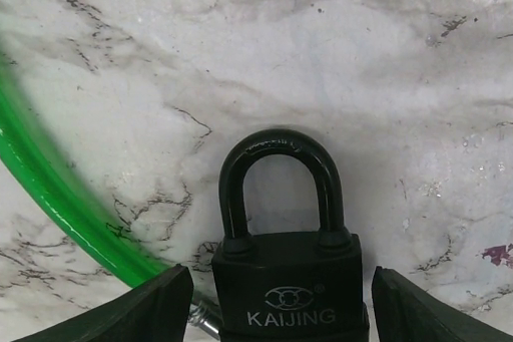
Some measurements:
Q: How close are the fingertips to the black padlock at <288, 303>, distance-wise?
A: It's 0.015 m.
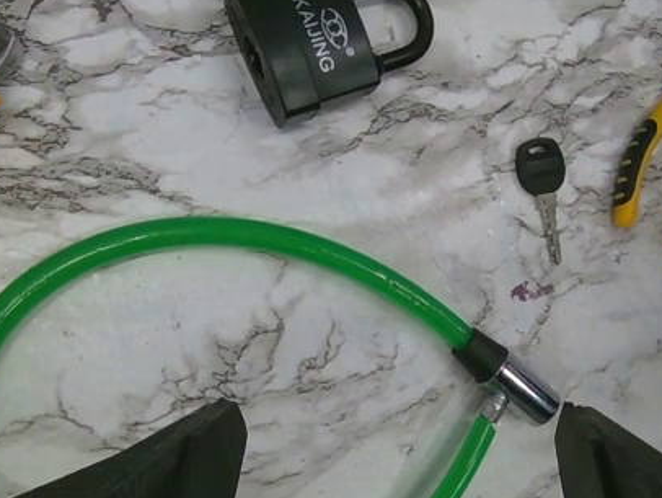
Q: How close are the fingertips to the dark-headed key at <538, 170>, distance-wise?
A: It's 0.213 m.
